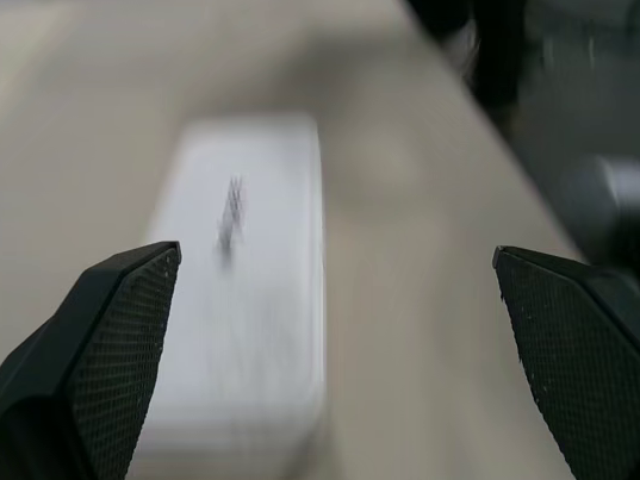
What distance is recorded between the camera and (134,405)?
2.95 inches

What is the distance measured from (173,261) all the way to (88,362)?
0.127ft

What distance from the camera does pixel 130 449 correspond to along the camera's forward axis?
7.3cm

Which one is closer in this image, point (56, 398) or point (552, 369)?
point (56, 398)

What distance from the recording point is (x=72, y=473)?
62 mm

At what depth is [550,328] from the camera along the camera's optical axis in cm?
8.2

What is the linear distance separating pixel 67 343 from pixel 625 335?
76 millimetres

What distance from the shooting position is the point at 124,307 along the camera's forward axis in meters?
0.072

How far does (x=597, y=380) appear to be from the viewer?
2.70 inches

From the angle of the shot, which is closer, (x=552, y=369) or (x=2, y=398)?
(x=2, y=398)

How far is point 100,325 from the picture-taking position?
65 millimetres

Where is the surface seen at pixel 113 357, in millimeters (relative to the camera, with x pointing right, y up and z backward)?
(-30, -17, -68)

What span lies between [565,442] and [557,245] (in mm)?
174

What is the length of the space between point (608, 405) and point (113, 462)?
0.072 meters

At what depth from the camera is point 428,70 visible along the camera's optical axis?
0.375 metres

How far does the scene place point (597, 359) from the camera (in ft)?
0.225

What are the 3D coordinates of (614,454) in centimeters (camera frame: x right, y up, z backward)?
(4.1, -3.0, -6.6)

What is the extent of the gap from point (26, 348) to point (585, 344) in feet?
0.263

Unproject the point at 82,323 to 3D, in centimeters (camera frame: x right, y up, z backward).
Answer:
(-3.3, -1.2, -6.4)

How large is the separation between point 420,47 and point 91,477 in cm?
42.1
